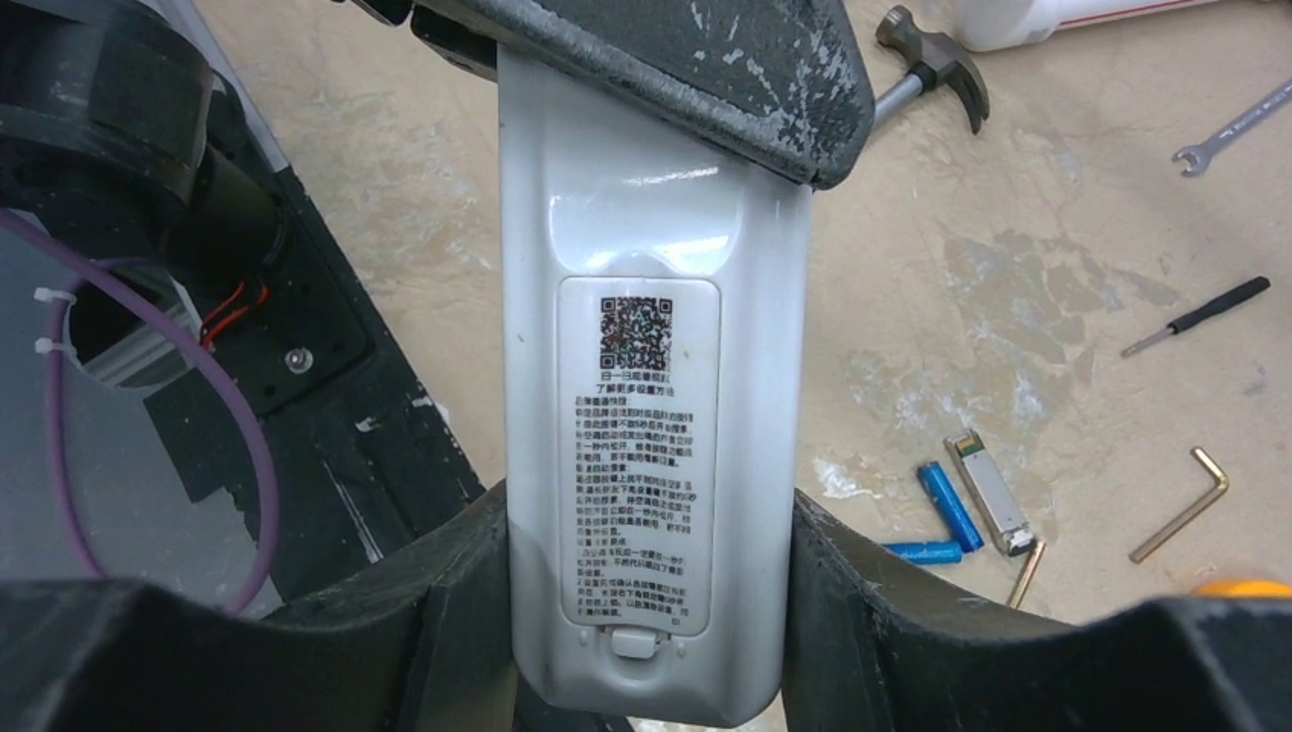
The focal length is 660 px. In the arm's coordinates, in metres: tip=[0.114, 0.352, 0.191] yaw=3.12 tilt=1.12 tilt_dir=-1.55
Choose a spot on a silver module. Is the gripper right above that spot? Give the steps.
Silver module: at (1010, 532)
Going straight down, the gripper lands at: (649, 492)
Error right in the picture: about 0.147 m
Error up in the picture: about 0.002 m
Picture right, in the arm's axes = (cos(yaw), sin(yaw)) = (cos(3.12), sin(3.12)) = (-1.000, 0.022)
Picture up, in the arm's axes = (-sin(yaw), cos(yaw)) = (-0.022, -1.000)
Move = error right * picture right + error up * picture up = 0.147 * (-1.000, 0.022) + 0.002 * (-0.022, -1.000) = (-0.147, 0.001) m
Goal = tip + move = (0.114, 0.352) + (-0.147, 0.001) = (-0.033, 0.353) m
Distance to move = sqrt((-0.147)^2 + 0.001^2) = 0.147 m
Lined up (within 0.02 m)? 0.147 >= 0.02, so no
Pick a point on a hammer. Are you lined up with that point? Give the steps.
Hammer: at (939, 61)
Going straight down, the gripper lands at: (649, 492)
Error right in the picture: about 0.141 m
Error up in the picture: about 0.245 m
Picture right, in the arm's axes = (cos(yaw), sin(yaw)) = (cos(3.12), sin(3.12)) = (-1.000, 0.022)
Picture up, in the arm's axes = (-sin(yaw), cos(yaw)) = (-0.022, -1.000)
Move = error right * picture right + error up * picture up = 0.141 * (-1.000, 0.022) + 0.245 * (-0.022, -1.000) = (-0.146, -0.242) m
Goal = tip + move = (0.114, 0.352) + (-0.146, -0.242) = (-0.032, 0.110) m
Distance to move = sqrt((-0.146)^2 + (-0.242)^2) = 0.283 m
Lined up (within 0.02 m)? 0.283 >= 0.02, so no
